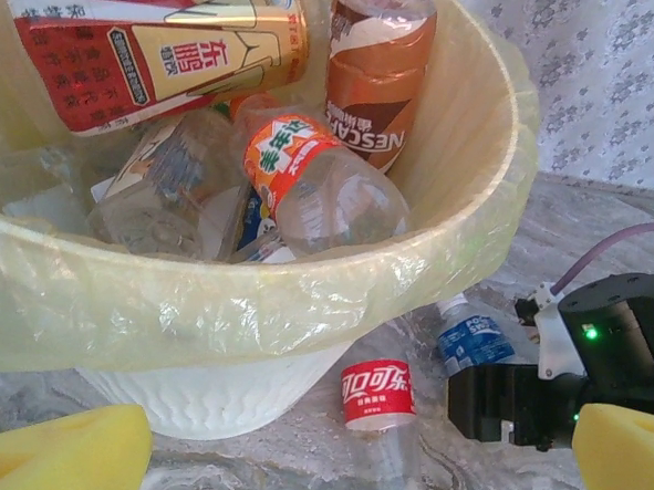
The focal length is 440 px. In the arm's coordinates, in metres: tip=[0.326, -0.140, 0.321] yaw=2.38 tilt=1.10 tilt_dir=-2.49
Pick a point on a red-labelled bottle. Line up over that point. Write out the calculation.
Red-labelled bottle: pixel (377, 395)
Where the gripper would land: below the image
Error right in the image: about 0.090 m
Error up in the image: about 0.101 m
Image right, in the arm's axes = (cos(yaw), sin(yaw)) = (cos(2.38), sin(2.38)) = (-0.724, 0.690)
Image up, in the arm's axes = (-sin(yaw), cos(yaw)) = (-0.690, -0.724)
Move = error right * image right + error up * image up = 0.090 * (-0.724, 0.690) + 0.101 * (-0.690, -0.724) = (-0.135, -0.011) m
Target = tip + move = (0.326, -0.140) + (-0.135, -0.011) = (0.191, -0.151) m
Distance to move = sqrt((-0.135)^2 + (-0.011)^2) = 0.135 m
Lined up to begin with (within 0.02 m)? 0.135 >= 0.02, so no
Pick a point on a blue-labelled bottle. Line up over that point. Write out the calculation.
Blue-labelled bottle: pixel (474, 337)
Where the gripper would land: below the image
Error right in the image: about 0.186 m
Error up in the image: about 0.163 m
Image right, in the arm's axes = (cos(yaw), sin(yaw)) = (cos(2.38), sin(2.38)) = (-0.724, 0.690)
Image up, in the arm's axes = (-sin(yaw), cos(yaw)) = (-0.690, -0.724)
Move = error right * image right + error up * image up = 0.186 * (-0.724, 0.690) + 0.163 * (-0.690, -0.724) = (-0.247, 0.010) m
Target = tip + move = (0.326, -0.140) + (-0.247, 0.010) = (0.079, -0.130) m
Distance to move = sqrt((-0.247)^2 + 0.010^2) = 0.247 m
Lined up to begin with (within 0.02 m)? 0.247 >= 0.02, so no
